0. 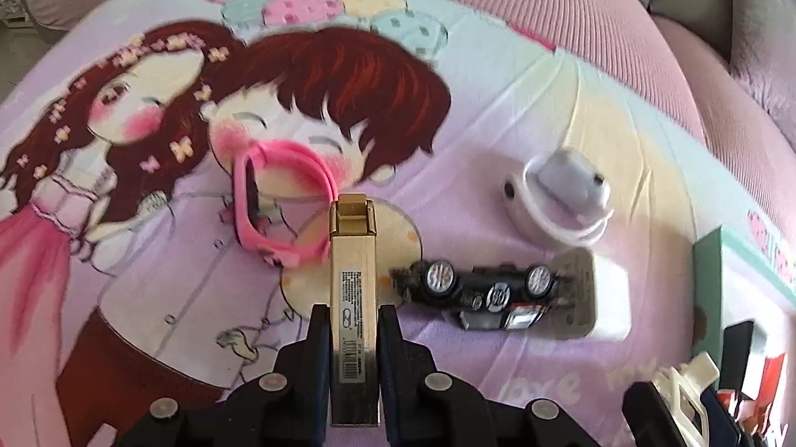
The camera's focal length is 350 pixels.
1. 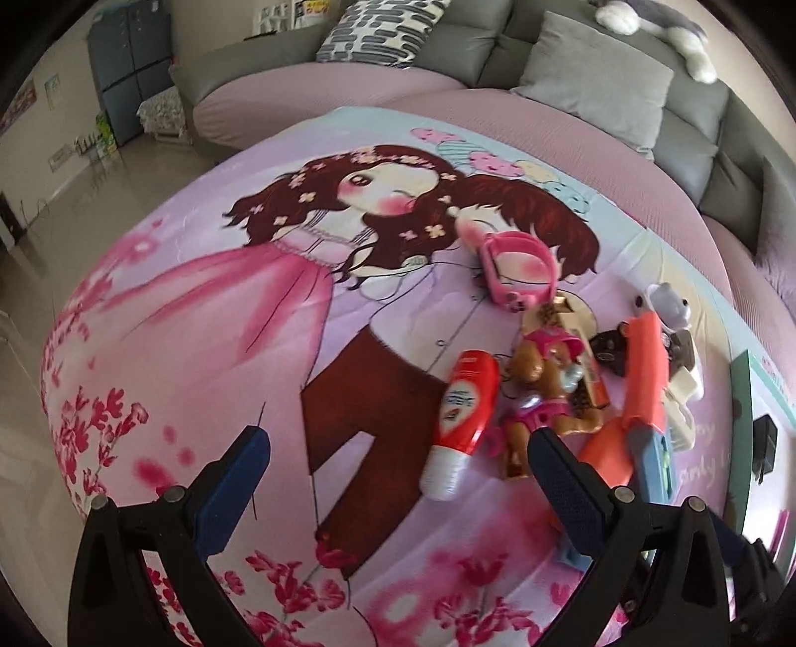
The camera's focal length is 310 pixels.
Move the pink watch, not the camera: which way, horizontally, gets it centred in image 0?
right
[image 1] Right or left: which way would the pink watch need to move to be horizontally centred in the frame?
left
